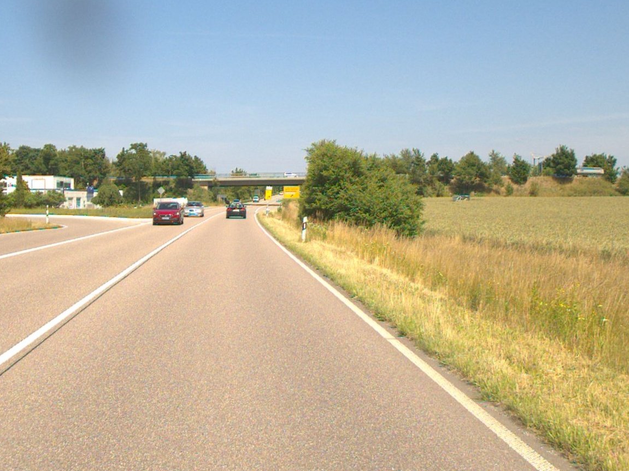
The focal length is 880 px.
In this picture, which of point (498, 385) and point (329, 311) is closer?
point (498, 385)

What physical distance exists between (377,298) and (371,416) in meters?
6.78

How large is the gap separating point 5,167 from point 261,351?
45.1 meters

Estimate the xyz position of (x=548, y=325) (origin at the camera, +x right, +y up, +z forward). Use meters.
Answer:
(3.19, -1.16, 12.42)

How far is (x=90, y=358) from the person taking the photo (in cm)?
841

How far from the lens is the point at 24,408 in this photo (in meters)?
6.30

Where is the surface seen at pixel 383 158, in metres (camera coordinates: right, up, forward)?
(4.52, 4.89, 58.52)

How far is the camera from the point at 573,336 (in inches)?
447

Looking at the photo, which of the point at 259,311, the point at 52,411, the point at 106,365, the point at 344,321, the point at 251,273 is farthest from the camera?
the point at 251,273

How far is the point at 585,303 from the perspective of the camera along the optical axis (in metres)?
12.5

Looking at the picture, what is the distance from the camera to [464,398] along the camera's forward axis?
7.11m

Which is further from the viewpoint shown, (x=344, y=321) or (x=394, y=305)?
(x=394, y=305)

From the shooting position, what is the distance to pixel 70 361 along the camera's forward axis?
8.25 m

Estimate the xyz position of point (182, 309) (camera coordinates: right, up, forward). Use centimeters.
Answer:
(-187, -100, 1242)

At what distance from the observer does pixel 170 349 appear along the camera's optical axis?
914 centimetres

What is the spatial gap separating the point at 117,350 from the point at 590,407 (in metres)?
4.59

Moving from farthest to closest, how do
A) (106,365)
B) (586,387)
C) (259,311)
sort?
(259,311) > (106,365) > (586,387)

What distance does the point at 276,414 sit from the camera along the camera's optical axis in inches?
249

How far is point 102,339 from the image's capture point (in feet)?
31.2

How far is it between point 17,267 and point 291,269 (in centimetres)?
610

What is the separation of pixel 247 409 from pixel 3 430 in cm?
175

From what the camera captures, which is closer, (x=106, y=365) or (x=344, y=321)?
(x=106, y=365)

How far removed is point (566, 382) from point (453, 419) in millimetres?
1496
